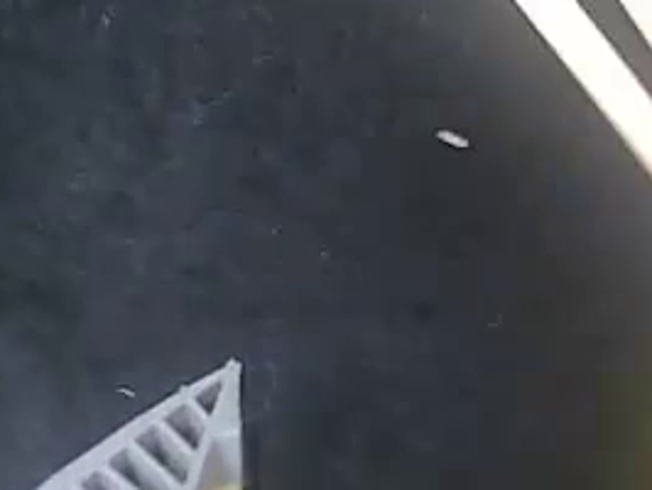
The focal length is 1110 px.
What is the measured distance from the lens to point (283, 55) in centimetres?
14.6

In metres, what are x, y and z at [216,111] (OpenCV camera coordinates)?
(-0.014, -0.018, 0.149)

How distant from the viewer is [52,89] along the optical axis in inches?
5.75

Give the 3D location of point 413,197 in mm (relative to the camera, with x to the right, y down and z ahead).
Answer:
(12, -7, 155)

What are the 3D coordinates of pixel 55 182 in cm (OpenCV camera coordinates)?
(-3.6, -0.8, 15.1)

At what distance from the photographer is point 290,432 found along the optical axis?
0.556ft

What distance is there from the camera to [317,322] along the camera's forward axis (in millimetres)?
162

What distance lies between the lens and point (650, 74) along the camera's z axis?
14.8 cm

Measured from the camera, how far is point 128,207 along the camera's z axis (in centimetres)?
15.3

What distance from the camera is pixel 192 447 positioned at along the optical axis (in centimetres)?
11.9

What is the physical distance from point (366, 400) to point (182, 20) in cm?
6.2

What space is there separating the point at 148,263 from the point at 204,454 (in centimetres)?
4.7

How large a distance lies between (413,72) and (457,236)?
0.03 m

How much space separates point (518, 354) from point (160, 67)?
0.07m

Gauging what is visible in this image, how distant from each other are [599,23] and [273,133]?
0.05m

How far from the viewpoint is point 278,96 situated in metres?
0.15

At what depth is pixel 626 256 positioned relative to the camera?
6.26 inches

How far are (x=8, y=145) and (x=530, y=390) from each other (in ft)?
0.27
